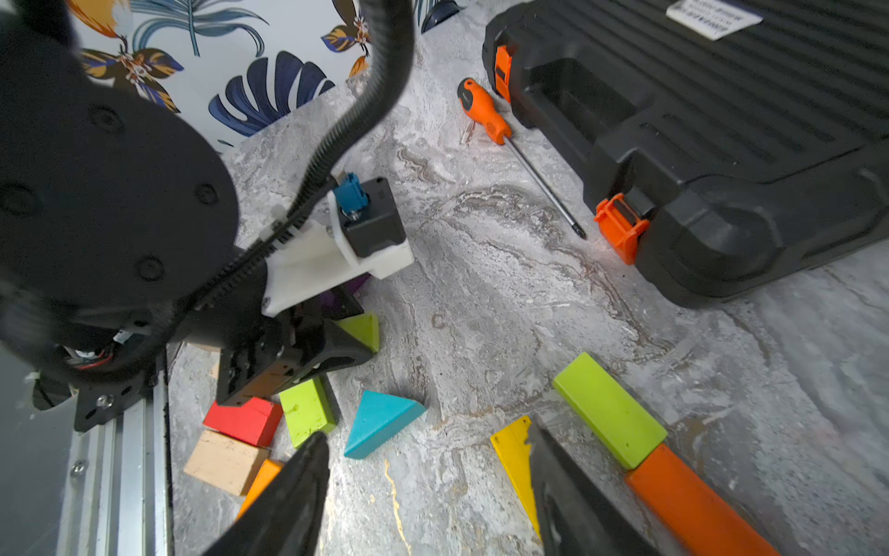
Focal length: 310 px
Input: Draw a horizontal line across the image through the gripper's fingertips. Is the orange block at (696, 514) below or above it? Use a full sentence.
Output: In the image, the orange block at (696, 514) is below the gripper's fingertips.
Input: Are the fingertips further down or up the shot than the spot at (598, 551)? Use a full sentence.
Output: The fingertips are further up in the shot.
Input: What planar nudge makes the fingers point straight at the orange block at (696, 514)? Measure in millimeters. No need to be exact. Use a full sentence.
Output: The alignment correction needed for the orange block at (696, 514) in the gripper's frame is 140 mm right and 92 mm down.
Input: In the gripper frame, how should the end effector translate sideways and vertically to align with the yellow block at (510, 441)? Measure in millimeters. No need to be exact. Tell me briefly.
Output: It's 50 mm right and 92 mm down.
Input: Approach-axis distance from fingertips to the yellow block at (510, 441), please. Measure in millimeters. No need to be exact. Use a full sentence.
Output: To be level with the yellow block at (510, 441), the gripper must still advance 71 mm.
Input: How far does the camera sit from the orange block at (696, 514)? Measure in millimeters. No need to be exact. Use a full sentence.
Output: Along the camera's viewing axis, the orange block at (696, 514) is 164 mm out.
